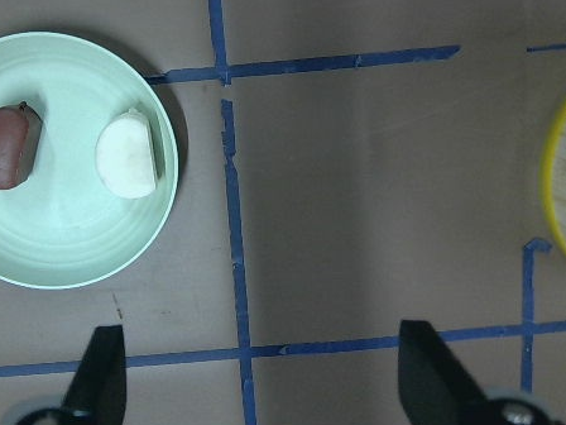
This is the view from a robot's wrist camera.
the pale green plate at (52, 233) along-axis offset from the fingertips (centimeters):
31.0
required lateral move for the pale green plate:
left
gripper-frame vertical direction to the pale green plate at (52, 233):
down
